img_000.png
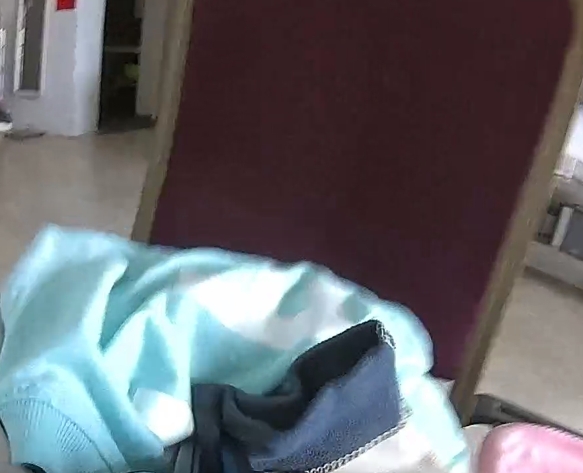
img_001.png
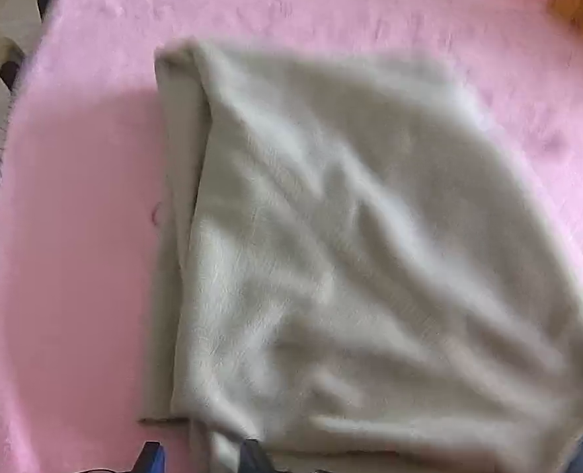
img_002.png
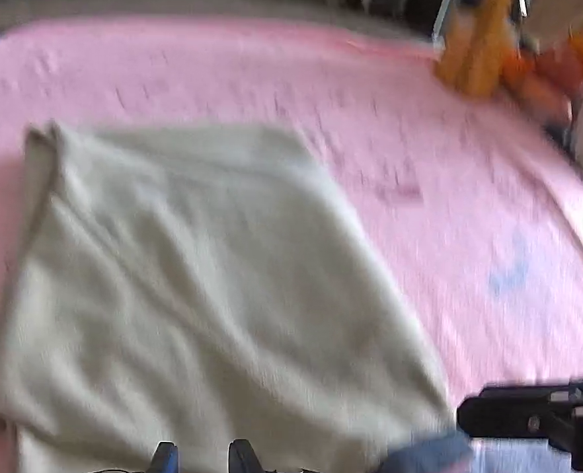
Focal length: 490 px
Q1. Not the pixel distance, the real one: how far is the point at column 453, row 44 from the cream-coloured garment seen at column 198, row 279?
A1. 21.7in.

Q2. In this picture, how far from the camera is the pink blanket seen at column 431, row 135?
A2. 19.3in.

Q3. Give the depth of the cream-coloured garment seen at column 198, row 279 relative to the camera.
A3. 8.8in.

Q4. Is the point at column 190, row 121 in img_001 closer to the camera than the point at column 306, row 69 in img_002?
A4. Yes.

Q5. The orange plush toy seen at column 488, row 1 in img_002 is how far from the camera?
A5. 21.4in.

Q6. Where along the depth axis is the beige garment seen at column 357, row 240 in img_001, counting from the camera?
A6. 8.1in.

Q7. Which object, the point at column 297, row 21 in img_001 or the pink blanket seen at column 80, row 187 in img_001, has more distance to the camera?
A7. The point at column 297, row 21 in img_001.

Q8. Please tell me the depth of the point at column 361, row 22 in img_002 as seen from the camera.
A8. 88.5in.

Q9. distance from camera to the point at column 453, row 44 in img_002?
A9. 24.1in.

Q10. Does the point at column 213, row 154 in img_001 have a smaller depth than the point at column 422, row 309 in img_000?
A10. Yes.

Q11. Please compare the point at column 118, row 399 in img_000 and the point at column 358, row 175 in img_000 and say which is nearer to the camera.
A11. The point at column 118, row 399 in img_000.

